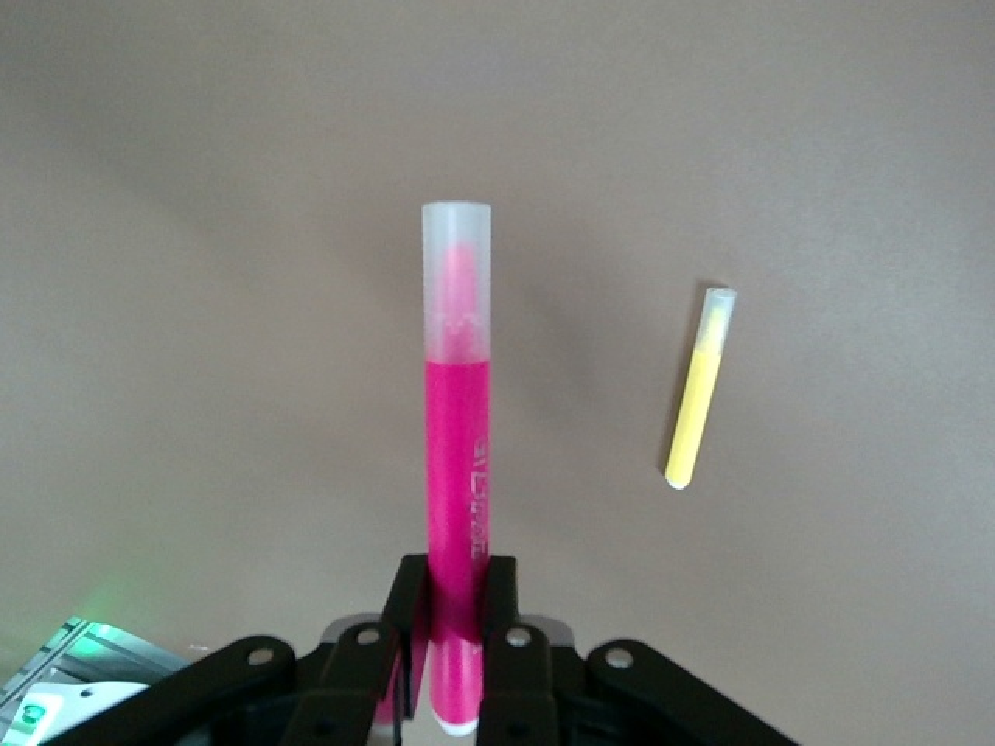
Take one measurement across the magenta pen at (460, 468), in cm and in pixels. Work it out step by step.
Real span: about 1.4 cm
Endpoints: (426, 468), (488, 468)
Span in the image = 488 - 426 = 62 px
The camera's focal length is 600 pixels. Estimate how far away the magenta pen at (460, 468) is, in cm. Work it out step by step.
Distance = focal length * real span / span in the image = 600 * 1.4 / 62 = 13.5 cm
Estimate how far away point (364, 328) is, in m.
0.33
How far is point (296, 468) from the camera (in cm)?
37.8
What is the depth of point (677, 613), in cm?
45.4
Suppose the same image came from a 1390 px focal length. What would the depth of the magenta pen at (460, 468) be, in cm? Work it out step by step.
Distance = focal length * real span / span in the image = 1390 * 1.4 / 62 = 31.4 cm
